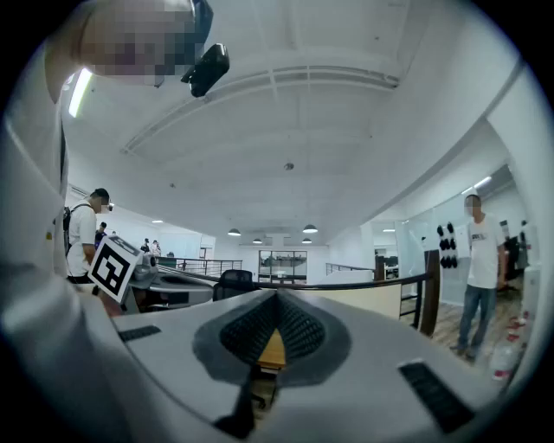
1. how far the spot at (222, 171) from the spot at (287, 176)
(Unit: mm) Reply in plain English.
The distance separating the spot at (222, 171) and the spot at (287, 176) is roughly 1906 mm.
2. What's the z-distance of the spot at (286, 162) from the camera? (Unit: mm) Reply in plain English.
The range from the camera to the spot at (286, 162) is 3150 mm.
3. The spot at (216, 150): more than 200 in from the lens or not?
no
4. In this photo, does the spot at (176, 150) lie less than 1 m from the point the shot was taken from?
no
